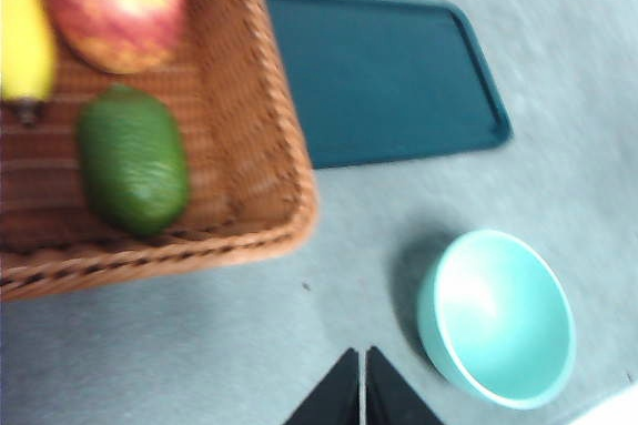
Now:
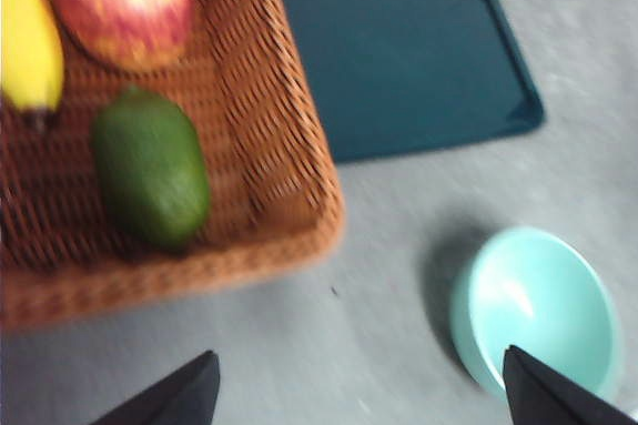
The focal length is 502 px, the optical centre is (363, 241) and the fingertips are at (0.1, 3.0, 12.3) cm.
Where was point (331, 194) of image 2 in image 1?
[307, 192]
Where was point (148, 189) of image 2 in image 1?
[127, 178]
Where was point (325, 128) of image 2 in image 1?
[305, 131]
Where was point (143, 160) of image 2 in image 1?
[124, 151]
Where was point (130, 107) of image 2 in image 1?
[115, 101]
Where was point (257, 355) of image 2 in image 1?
[228, 344]
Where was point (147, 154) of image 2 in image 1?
[128, 145]
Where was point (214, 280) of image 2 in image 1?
[187, 268]
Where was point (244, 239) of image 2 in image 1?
[220, 231]
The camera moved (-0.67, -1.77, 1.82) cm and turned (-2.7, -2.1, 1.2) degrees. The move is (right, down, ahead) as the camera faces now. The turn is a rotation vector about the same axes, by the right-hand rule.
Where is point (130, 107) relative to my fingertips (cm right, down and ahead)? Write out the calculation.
In image 1: (115, 101)
Lens distortion: small
Without the rotation = (115, 101) rotated by (2.7, 2.1, -1.2) degrees = (131, 83)
Shift in y = 83 - 107 = -24 px
Pixels from centre = 83 - 241 = -158 px
Depth = (focal length × move down - pixels from centre × move ahead) / shift = (502 × (-1.77) - (-158) × 1.82) / (-24) = (-888.54 - (-287.56)) / (-24) = -600.98 / (-24) = 25.0 cm
Right of the camera = (x - centre x) × depth / focal length = (130 - 363) × 25.0 / 502 = -11.6 cm
Down from the camera = (y - centre y) × depth / focal length = (107 - 241) × 25.0 / 502 = -6.7 cm
Offset = (right, down, depth) - fingertips = (-11.6, -6.7, 25.0) - (0.1, 3.0, 12.3) = (-11.7, -9.7, 12.7) cm
Between the fingers? no
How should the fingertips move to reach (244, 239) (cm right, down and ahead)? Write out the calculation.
In image 1: (220, 231)
Lens distortion: small
Without the rotation = (220, 231) rotated by (2.7, 2.1, -1.2) degrees = (239, 210)
Shift in y = 210 - 239 = -29 px
Pixels from centre = 210 - 241 = -31 px
Depth = (focal length × move down - pixels from centre × move ahead) / shift = (502 × (-1.77) - (-31) × 1.82) / (-29) = (-888.54 - (-56.42)) / (-29) = -832.12 / (-29) = 28.7 cm
Right of the camera = (x - centre x) × depth / focal length = (244 - 363) × 28.7 / 502 = -6.8 cm
Down from the camera = (y - centre y) × depth / focal length = (239 - 241) × 28.7 / 502 = -0.1 cm
Offset = (right, down, depth) - fingertips = (-6.8, -0.1, 28.7) - (0.1, 3.0, 12.3) = (-6.9, -3.1, 16.4) cm
Between the fingers? no
